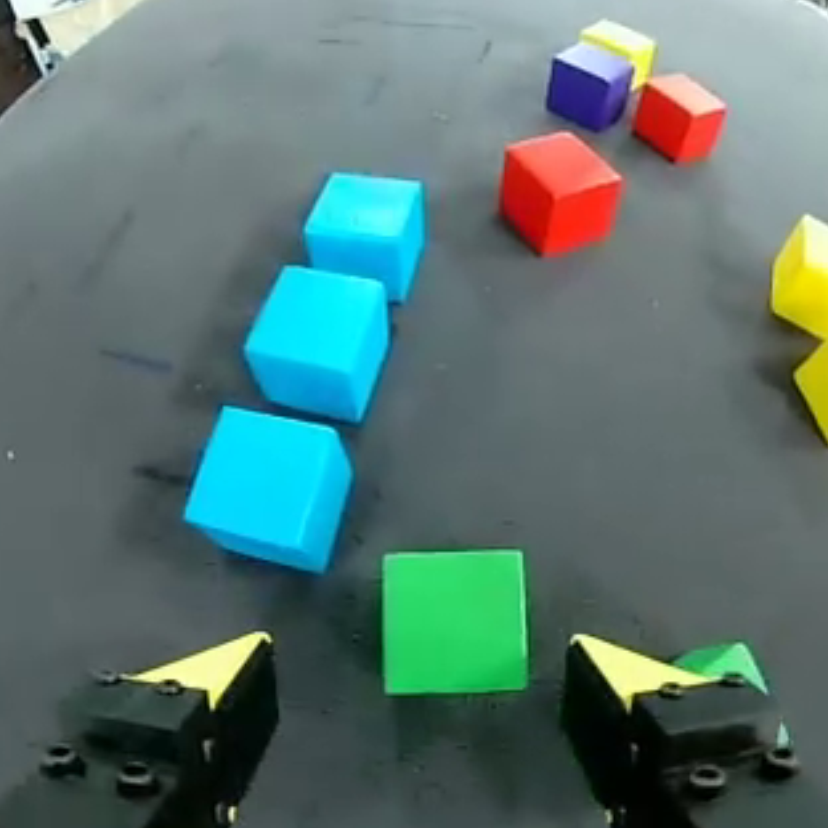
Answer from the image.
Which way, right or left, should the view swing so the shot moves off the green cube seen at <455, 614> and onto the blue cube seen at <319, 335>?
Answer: Left
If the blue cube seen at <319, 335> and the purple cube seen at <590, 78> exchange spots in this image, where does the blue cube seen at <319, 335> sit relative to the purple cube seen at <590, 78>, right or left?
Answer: Right
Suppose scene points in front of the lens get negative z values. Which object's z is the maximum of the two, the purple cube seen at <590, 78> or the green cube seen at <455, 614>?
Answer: The green cube
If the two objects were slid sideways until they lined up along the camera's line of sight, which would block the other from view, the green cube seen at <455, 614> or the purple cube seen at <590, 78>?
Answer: The green cube
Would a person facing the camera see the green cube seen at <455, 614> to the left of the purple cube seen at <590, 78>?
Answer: No
